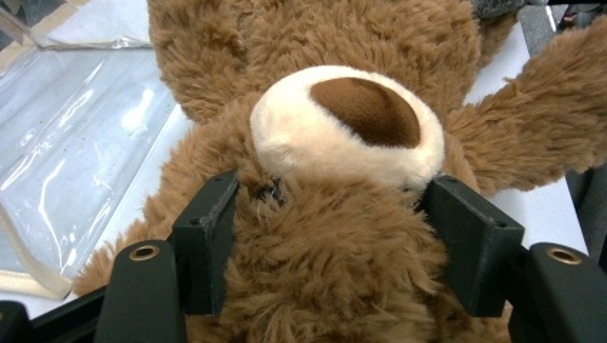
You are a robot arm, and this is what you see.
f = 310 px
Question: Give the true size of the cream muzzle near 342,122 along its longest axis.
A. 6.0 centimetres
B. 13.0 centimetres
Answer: A

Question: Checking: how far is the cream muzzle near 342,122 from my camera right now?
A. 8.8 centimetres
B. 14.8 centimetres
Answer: A

